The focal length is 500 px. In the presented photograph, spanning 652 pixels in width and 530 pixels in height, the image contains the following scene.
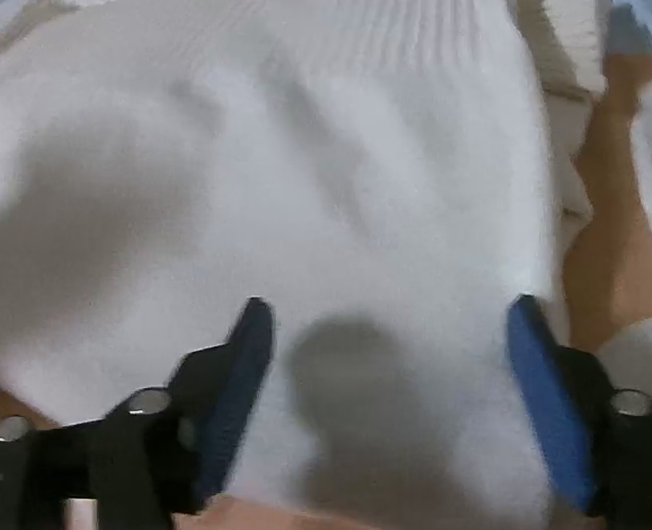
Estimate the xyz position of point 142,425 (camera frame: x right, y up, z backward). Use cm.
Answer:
(-3.0, -2.7, -7.4)

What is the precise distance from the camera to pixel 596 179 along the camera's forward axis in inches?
5.89

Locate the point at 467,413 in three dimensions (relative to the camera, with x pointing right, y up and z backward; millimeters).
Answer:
(33, -37, -114)

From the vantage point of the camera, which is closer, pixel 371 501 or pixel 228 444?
pixel 228 444

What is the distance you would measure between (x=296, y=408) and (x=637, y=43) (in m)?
0.21

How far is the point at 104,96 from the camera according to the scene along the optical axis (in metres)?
0.21

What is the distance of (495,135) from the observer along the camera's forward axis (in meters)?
0.15

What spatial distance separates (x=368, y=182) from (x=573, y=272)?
71 mm

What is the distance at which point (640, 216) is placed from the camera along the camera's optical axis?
0.455 ft

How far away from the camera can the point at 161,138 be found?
185 mm

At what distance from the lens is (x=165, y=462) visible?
73 mm

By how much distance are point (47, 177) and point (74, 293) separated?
63mm

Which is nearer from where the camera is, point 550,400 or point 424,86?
point 550,400

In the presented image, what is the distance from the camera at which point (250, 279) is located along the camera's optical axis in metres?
0.15

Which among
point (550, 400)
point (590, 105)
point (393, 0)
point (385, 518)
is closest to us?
point (550, 400)

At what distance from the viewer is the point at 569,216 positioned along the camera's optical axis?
0.14 m

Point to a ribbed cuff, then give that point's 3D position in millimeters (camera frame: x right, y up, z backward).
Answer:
(569,33), at (92, 86, -156)

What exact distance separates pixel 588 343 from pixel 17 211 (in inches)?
8.68
